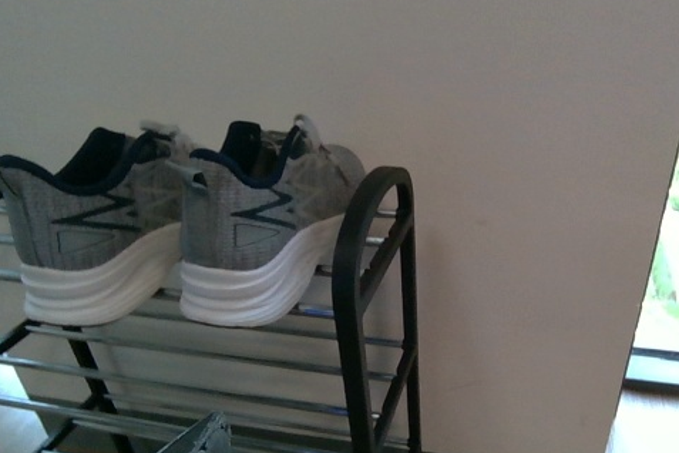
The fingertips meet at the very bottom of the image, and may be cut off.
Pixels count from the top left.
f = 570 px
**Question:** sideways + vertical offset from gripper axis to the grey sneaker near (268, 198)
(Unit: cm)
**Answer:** left: 10.9 cm, down: 5.9 cm

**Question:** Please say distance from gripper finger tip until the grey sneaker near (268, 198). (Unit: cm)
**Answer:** 31.2 cm

